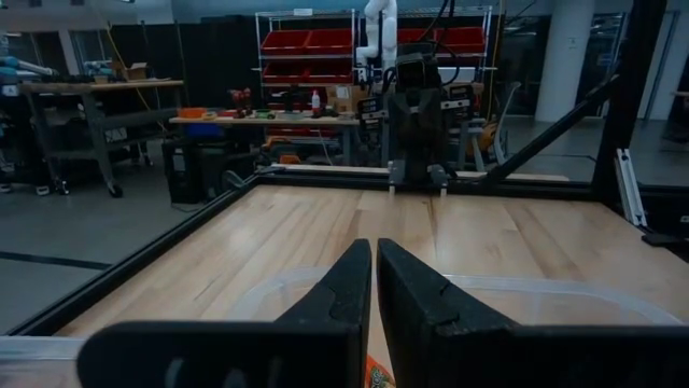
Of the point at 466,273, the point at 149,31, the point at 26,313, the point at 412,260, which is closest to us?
the point at 412,260

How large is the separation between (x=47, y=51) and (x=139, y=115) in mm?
1602

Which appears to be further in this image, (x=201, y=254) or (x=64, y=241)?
(x=64, y=241)

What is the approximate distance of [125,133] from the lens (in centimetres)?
354.2

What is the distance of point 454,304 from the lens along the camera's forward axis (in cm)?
6.6

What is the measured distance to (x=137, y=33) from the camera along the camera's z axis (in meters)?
4.06

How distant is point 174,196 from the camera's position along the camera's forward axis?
3.15 meters

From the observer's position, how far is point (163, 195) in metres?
3.35

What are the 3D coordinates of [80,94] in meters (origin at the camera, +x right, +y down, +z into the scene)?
(-2.324, -0.896, 3.005)

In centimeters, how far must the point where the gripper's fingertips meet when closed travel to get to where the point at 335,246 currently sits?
41.8

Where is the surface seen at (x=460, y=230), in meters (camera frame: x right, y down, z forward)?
(0.187, 0.054, 0.573)

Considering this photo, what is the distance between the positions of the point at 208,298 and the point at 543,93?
220.57 inches

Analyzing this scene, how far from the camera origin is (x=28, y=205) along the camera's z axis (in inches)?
122.24

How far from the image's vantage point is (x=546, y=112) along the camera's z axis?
494.9cm

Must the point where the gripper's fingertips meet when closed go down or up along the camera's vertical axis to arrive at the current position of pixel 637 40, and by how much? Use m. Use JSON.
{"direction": "up", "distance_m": 0.289}

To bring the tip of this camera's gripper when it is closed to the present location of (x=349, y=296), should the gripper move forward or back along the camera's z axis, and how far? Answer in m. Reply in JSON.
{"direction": "back", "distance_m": 0.041}

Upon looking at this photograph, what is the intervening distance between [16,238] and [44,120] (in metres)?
1.28

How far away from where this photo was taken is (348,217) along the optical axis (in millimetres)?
630

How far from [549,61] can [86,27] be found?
5.86 m

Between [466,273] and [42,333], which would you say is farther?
[466,273]

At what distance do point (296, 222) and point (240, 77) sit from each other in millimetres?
4180

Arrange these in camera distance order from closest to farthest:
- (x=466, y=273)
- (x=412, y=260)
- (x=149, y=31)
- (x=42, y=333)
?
(x=412, y=260)
(x=42, y=333)
(x=466, y=273)
(x=149, y=31)

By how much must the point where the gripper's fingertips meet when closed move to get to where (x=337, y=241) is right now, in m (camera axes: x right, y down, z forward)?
(-0.024, 0.050, 0.428)

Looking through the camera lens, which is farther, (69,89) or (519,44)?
(519,44)

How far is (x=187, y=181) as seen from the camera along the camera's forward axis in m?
3.07

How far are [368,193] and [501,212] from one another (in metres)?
0.26

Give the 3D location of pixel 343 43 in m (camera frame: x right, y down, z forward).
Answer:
(-0.035, -1.889, 4.279)
